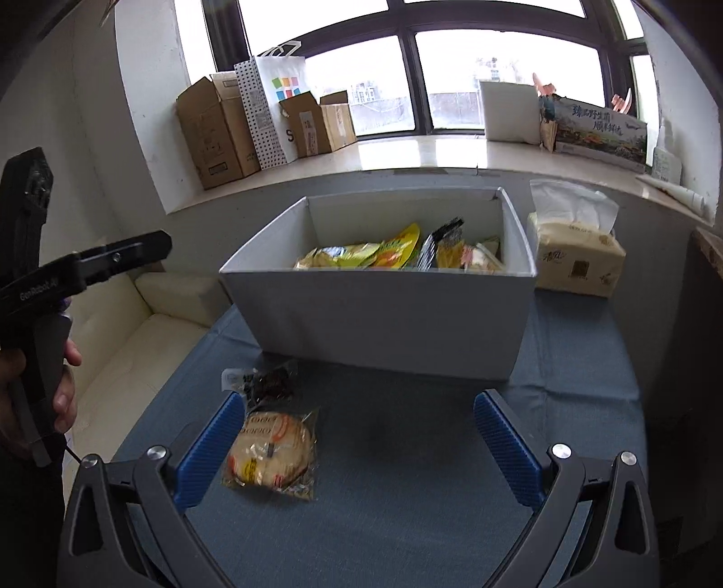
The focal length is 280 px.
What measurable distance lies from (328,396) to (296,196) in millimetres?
427

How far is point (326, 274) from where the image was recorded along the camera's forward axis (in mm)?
215

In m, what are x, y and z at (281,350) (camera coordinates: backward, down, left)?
(-0.317, 0.044, 0.088)

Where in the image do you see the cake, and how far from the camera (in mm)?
(271, 448), 211 mm

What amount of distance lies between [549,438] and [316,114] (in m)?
0.898

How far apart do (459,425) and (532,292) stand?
12.6cm

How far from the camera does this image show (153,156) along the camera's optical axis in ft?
2.037

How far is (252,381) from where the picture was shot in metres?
0.285

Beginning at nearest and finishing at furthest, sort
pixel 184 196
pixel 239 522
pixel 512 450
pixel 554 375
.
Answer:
pixel 512 450 < pixel 239 522 < pixel 554 375 < pixel 184 196

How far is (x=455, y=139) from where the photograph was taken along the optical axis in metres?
0.651

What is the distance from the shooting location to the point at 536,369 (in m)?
0.233

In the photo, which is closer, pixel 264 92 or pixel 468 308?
pixel 468 308

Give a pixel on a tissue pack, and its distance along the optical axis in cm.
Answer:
(579, 258), 26.0 cm

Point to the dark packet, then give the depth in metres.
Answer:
(267,382), 0.274 metres

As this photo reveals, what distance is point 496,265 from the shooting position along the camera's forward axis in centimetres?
25.2

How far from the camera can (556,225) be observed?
27.8 cm

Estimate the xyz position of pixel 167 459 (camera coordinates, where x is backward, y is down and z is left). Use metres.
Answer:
(-0.059, 0.042, 0.055)

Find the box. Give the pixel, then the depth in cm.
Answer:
[384, 317], 22.7 cm

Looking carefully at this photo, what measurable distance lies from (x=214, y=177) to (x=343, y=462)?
3.152 ft

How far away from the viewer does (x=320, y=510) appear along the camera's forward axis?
0.594 ft

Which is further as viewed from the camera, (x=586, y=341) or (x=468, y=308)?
(x=586, y=341)
